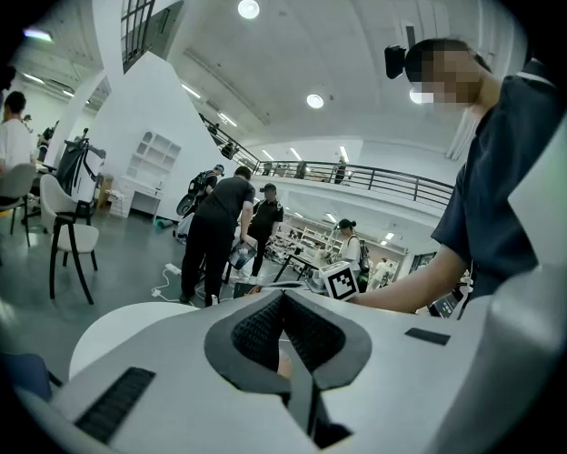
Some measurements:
Input: Can you tell how far the spot at 327,102 is from the camera? Answer in m. Round it. Number only.
Output: 4.4
Input: Can you tell how far the spot at 287,137 is from the camera? Answer in m. Round it. Number only.
Output: 7.4
Input: Can you tell how far the spot at 320,100 is from the camera? Answer in m. Round it. Number only.
Output: 3.6
